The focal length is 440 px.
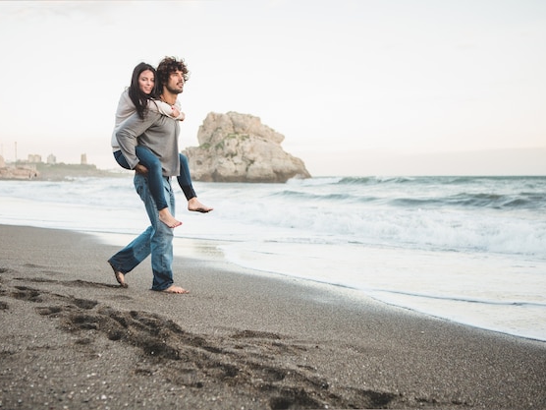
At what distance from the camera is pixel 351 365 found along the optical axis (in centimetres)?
234

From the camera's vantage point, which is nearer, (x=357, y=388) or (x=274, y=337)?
(x=357, y=388)

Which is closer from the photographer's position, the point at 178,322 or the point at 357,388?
the point at 357,388

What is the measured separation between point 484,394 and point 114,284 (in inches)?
125

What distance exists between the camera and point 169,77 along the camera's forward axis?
3727 millimetres

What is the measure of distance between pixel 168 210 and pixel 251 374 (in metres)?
2.06

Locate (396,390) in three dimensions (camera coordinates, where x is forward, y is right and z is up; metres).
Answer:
(2.06, 0.57, -0.86)

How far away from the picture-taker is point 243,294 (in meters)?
4.10

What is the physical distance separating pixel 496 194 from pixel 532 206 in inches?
163

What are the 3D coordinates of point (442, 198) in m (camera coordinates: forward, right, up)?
(20.10, 7.65, 0.31)

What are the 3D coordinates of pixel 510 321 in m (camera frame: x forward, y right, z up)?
(3.61, 1.92, -0.94)

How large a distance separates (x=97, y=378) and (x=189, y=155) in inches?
2613

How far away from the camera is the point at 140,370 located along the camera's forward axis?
2.00 m

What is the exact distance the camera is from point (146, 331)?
254 cm

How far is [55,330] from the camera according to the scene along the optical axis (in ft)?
7.93

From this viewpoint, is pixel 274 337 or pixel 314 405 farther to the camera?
pixel 274 337

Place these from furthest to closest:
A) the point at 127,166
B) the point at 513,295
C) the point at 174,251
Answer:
the point at 174,251, the point at 513,295, the point at 127,166

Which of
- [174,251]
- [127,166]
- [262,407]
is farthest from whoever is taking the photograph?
[174,251]

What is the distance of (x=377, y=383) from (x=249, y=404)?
68cm

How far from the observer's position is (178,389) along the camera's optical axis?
1.84 meters

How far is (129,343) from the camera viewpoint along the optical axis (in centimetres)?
232

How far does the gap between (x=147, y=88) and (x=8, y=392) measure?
8.37ft

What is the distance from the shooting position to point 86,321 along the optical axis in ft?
8.66
